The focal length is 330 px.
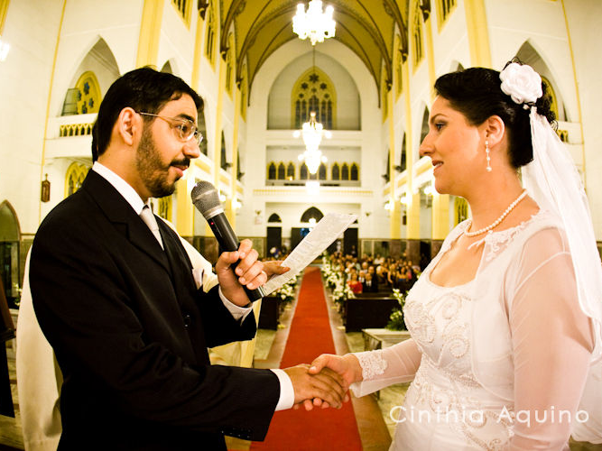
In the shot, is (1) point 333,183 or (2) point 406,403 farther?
(1) point 333,183

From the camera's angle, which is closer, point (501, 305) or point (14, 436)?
point (501, 305)

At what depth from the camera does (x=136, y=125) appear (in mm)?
1228

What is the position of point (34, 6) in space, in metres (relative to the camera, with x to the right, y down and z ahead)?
(-4.66, -3.83, 5.74)

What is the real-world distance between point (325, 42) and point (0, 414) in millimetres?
24955

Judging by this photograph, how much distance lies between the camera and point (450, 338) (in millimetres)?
1224

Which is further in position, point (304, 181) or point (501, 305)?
point (304, 181)

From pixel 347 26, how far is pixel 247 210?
516 inches

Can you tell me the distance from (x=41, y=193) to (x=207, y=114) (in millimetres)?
7531

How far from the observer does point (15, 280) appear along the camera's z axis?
624 cm

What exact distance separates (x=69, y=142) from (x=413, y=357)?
868cm

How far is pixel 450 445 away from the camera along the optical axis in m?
1.21

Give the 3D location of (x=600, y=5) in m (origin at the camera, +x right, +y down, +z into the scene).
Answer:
(3.17, -2.33, 3.55)

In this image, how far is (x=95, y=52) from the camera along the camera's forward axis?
988 centimetres

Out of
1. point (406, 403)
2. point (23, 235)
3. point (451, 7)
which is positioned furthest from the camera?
point (451, 7)

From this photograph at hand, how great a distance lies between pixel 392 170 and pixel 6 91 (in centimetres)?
1613

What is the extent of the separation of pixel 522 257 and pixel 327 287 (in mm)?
13018

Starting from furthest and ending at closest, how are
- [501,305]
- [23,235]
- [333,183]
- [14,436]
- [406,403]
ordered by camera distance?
[333,183] → [23,235] → [14,436] → [406,403] → [501,305]

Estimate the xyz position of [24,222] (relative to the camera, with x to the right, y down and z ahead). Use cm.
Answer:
(-518, -6, 615)

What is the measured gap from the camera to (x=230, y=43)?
16722mm

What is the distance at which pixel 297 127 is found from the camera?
2401 cm

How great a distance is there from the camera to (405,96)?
14654mm

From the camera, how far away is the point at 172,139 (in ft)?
4.14
